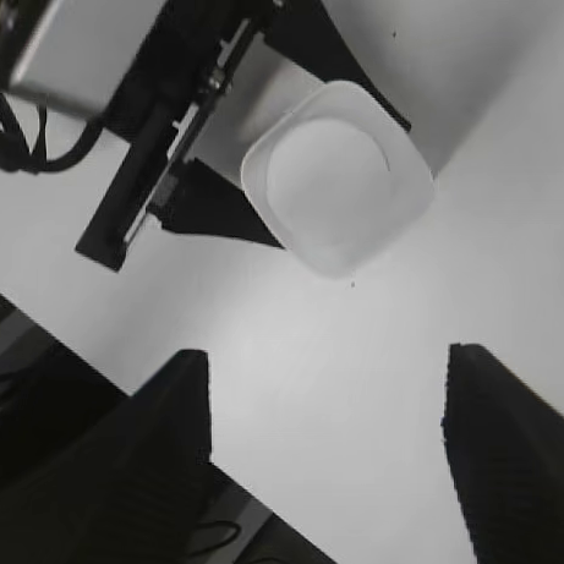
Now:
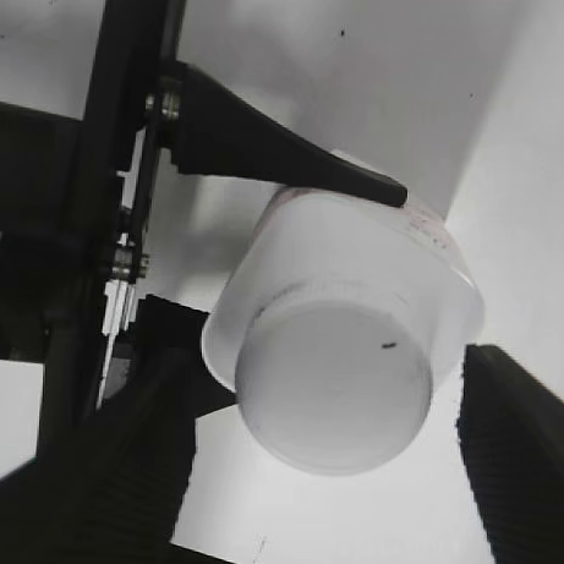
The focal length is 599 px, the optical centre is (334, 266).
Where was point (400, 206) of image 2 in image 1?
[405, 130]
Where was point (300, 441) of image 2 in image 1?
[296, 201]
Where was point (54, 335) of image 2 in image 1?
[153, 114]
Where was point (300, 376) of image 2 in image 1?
[312, 158]
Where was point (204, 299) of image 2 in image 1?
hidden
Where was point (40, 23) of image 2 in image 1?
out of view
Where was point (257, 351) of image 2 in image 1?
[291, 136]
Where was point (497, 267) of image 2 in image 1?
[463, 237]
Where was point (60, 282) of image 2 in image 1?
[177, 72]
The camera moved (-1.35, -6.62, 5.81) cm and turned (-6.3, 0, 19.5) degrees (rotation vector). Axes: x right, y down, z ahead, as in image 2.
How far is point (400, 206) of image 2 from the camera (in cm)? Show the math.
Same point in image 1: (405, 130)
Lens distortion: small
Corrected for the turn = (405, 130) rotated by (6.3, 0, -19.5) degrees = (345, 43)
Parallax in y = 43 - 206 = -163 px
Pixels from centre = 43 - 266 = -223 px
Depth = (focal length * move down - pixels from centre * move ahead) / parallax = (599 * (-6.62) - (-223) * 5.81) / (-163) = (-3965.38 - (-1295.63)) / (-163) = -2669.75 / (-163) = 16.4 cm
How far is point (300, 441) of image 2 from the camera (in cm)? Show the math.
Same point in image 1: (296, 201)
Lens distortion: small
Corrected for the turn = (296, 201) rotated by (6.3, 0, -19.5) degrees = (264, 151)
Parallax in y = 151 - 441 = -290 px
Pixels from centre = 151 - 266 = -115 px
Depth = (focal length * move down - pixels from centre * move ahead) / parallax = (599 * (-6.62) - (-115) * 5.81) / (-290) = (-3965.38 - (-668.15)) / (-290) = -3297.23 / (-290) = 11.4 cm
